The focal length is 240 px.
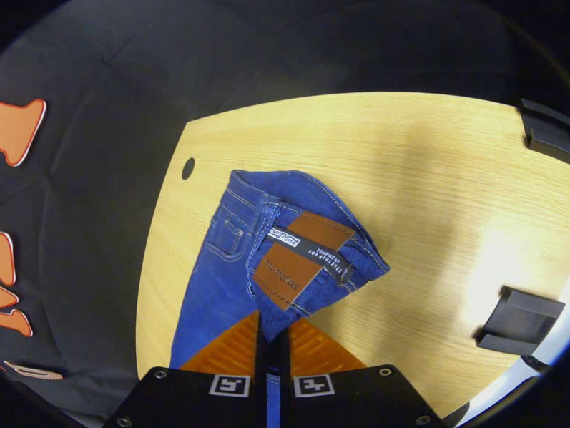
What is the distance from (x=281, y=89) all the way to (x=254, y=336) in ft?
2.284

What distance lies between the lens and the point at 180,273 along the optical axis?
39.7 cm

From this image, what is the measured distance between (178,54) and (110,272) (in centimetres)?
70.8

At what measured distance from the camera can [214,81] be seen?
1.736 ft

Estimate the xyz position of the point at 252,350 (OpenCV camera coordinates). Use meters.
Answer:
(-0.015, 0.075, 0.092)

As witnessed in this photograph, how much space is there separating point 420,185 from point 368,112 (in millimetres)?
115

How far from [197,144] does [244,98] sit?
0.262 m

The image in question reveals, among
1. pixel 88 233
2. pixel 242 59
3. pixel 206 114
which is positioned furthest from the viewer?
pixel 206 114

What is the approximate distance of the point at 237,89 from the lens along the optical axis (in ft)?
1.855

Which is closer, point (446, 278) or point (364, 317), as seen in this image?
point (446, 278)

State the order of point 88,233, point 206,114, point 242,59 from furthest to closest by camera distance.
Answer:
point 206,114, point 242,59, point 88,233

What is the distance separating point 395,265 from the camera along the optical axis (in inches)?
6.93

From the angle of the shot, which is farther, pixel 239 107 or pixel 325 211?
pixel 239 107

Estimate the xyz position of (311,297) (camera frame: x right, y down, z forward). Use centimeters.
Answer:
(1.7, 5.7, 12.9)

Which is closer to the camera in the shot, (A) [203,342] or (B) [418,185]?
(B) [418,185]

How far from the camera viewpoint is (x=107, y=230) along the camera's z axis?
1.472ft

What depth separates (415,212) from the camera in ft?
0.580

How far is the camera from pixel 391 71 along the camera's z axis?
52.2 centimetres

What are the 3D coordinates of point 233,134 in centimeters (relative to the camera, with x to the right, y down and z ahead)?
(-9.1, -16.5, 38.4)

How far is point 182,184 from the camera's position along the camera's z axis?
1.552ft

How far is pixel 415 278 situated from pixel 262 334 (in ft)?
0.441

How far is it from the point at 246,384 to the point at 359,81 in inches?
30.77

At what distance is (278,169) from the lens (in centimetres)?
29.0
